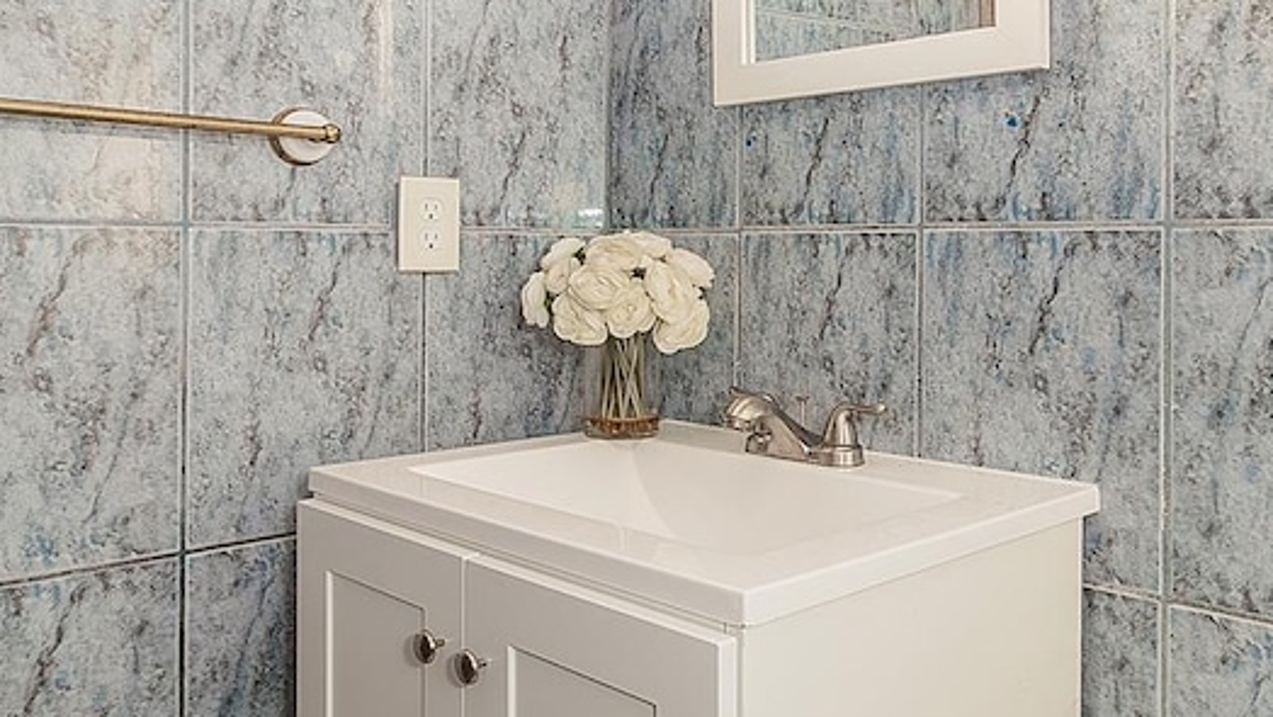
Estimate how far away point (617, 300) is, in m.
1.64
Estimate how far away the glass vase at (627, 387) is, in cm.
169.8
